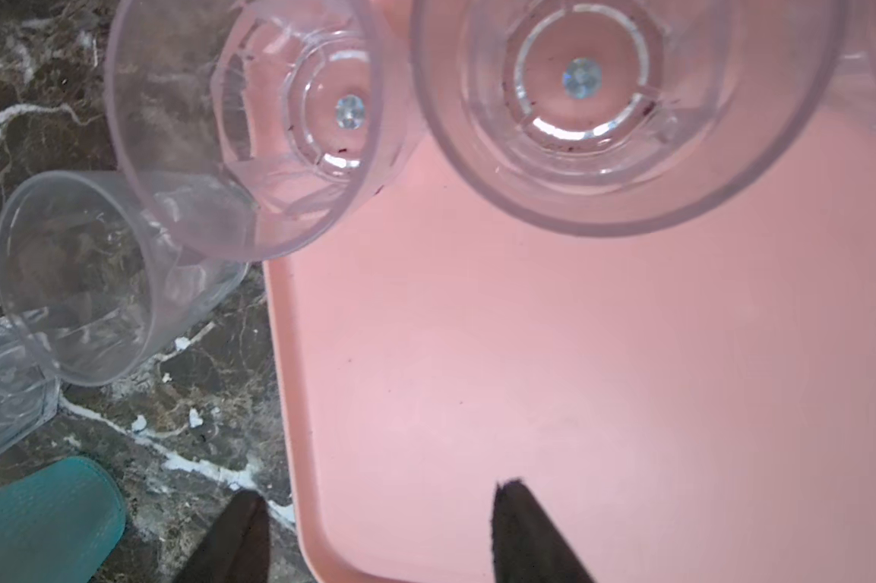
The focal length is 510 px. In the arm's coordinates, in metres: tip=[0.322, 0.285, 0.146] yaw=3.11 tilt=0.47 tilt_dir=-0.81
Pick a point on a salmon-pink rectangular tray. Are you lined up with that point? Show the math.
Salmon-pink rectangular tray: pixel (790, 399)
Where the gripper would land: (481, 307)
Gap right in the image: about 0.111 m
Gap up in the image: about -0.023 m
Image right, in the arm's axes = (cos(yaw), sin(yaw)) = (cos(3.11), sin(3.11)) = (-1.000, 0.032)
Image up, in the arm's axes = (-sin(yaw), cos(yaw)) = (-0.032, -1.000)
Move = gap right * image right + gap up * image up = 0.111 * (-1.000, 0.032) + (-0.023) * (-0.032, -1.000) = (-0.110, 0.027) m
New position = tip + move = (0.322, 0.285) + (-0.110, 0.027) = (0.212, 0.312) m
Distance to move = sqrt((-0.110)^2 + 0.027^2) = 0.113 m
Lined up (within 0.02 m)? 0.113 >= 0.02, so no
